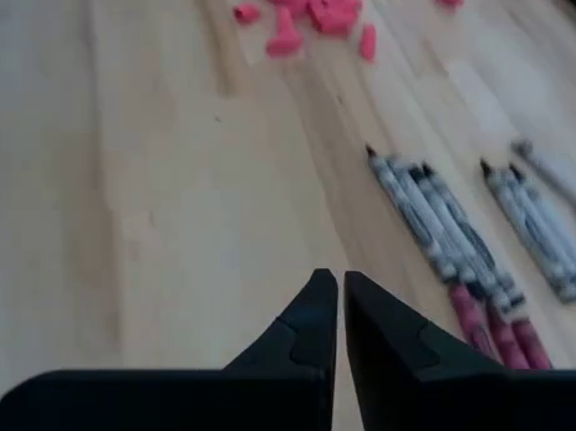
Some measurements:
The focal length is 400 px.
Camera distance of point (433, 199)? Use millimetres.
Point (433, 199) sits about 219 millimetres away.
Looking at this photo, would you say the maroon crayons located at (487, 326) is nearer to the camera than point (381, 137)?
Yes
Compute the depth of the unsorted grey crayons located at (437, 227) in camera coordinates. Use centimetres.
I'd say 21 centimetres.
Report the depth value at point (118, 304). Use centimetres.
18 centimetres.
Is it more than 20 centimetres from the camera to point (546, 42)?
Yes
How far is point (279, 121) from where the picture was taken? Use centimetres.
Approximately 25 centimetres.
